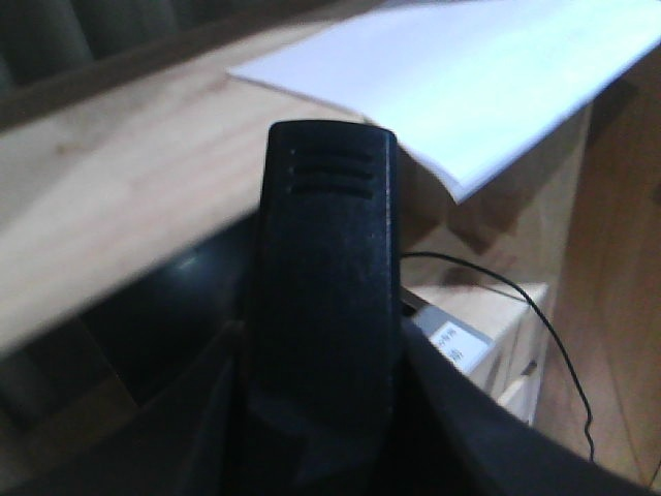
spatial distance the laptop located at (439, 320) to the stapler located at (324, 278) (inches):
20.2
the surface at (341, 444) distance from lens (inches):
3.6
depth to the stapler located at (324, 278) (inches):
4.1
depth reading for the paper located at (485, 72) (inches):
13.1
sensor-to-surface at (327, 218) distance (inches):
4.3
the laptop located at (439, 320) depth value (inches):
23.1
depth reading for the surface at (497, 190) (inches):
25.1
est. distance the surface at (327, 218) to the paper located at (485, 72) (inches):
10.5
